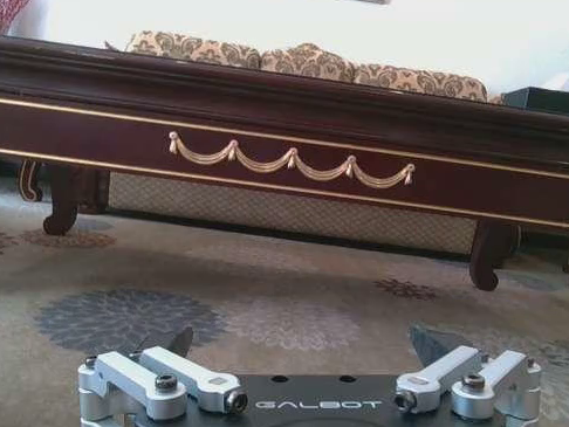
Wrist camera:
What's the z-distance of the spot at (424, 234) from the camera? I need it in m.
It's 2.020 m away.
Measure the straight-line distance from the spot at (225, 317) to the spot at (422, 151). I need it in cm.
They're about 54.1 cm apart.
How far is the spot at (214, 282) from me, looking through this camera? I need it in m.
Depth: 1.255 m.
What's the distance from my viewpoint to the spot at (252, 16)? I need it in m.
About 2.802 m.
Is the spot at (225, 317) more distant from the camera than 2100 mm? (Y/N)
N
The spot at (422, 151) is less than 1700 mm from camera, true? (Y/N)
Y
